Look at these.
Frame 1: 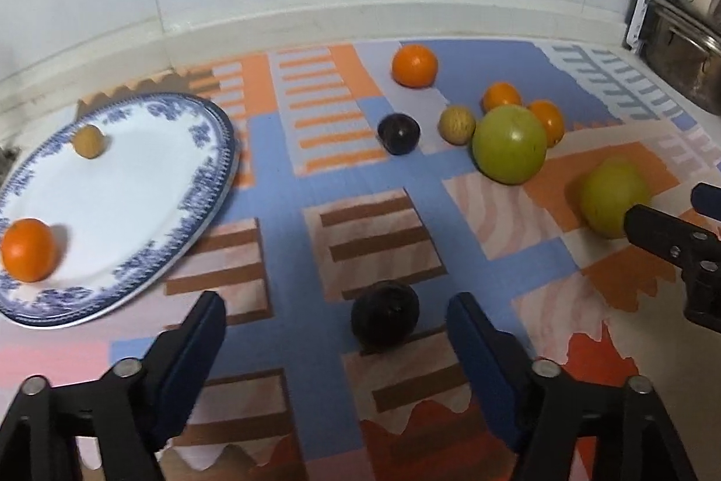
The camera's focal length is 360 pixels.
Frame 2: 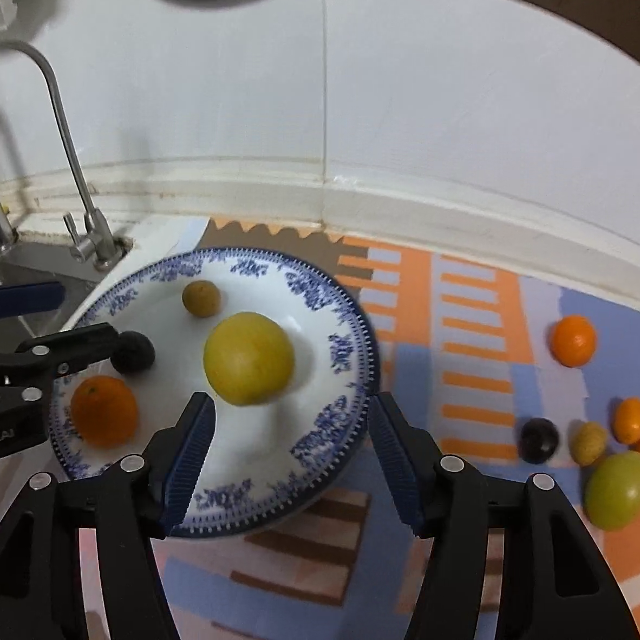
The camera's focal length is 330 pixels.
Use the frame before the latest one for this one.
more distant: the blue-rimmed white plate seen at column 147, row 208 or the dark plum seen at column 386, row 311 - the blue-rimmed white plate
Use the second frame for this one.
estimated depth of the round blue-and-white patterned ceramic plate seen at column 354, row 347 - 19.9 cm
